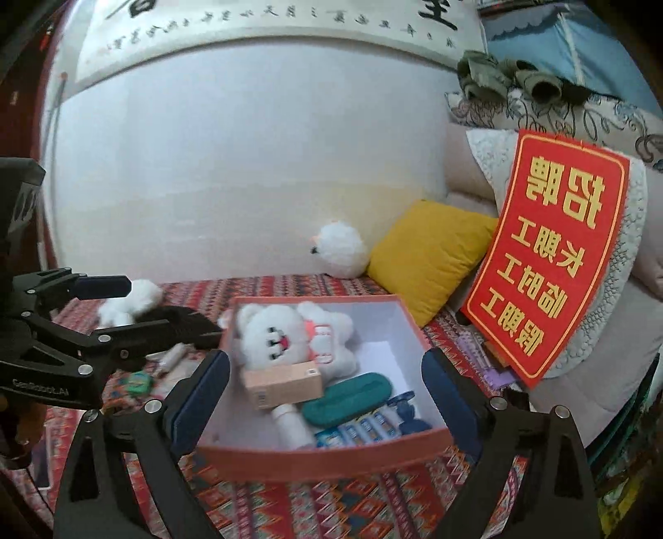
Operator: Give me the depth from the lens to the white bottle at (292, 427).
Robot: 34 cm
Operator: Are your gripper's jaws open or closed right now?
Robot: My gripper's jaws are open.
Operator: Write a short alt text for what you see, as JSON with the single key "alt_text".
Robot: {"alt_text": "A robot gripper in front of an open box holding a white plush toy and small items on a patterned red cloth, with a yellow cushion and a red sign nearby"}
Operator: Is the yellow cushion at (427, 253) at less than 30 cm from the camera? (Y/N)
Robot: N
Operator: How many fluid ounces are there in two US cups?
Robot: There are 16 US fluid ounces in two US cups.
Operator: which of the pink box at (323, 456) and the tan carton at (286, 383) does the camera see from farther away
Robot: the tan carton
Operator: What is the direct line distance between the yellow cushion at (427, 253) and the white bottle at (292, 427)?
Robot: 57 cm
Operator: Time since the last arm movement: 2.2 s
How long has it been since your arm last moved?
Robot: It has been 2.2 seconds since my arm last moved.
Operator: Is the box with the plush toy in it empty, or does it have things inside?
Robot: It has several things inside.
